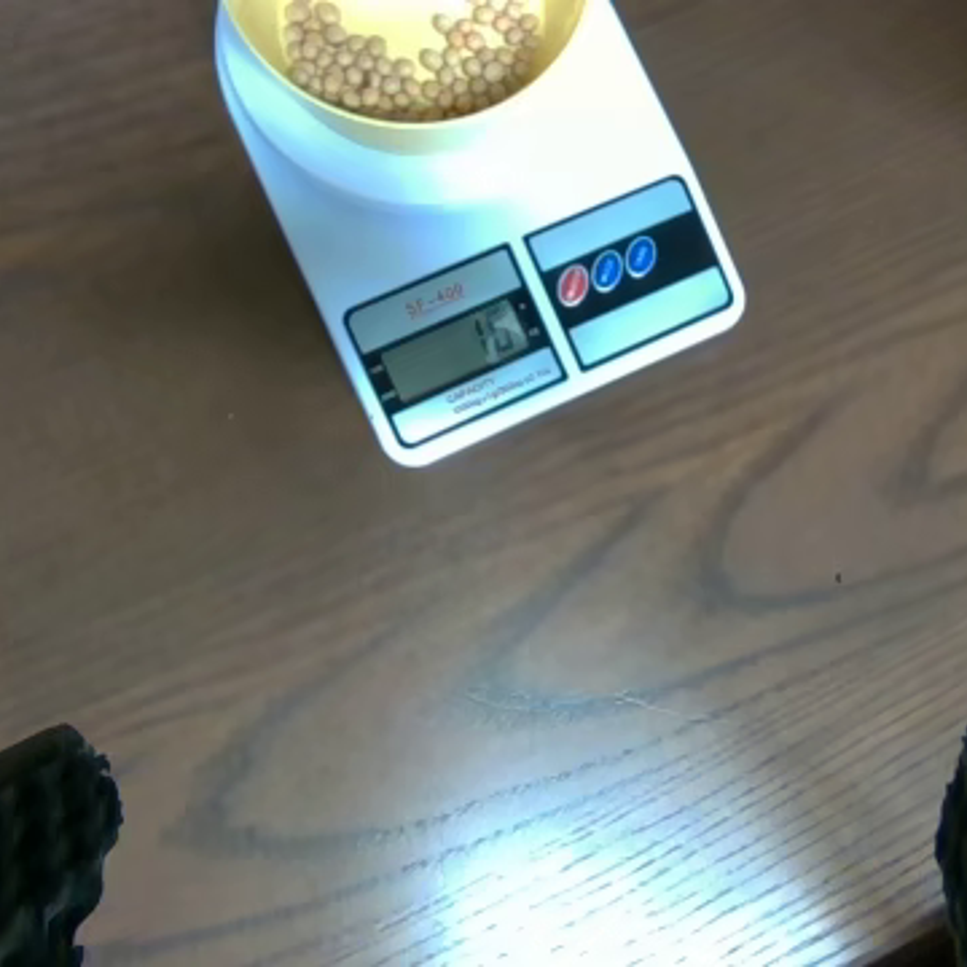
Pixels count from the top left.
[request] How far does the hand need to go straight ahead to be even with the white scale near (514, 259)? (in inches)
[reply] Something like 10.2 in.
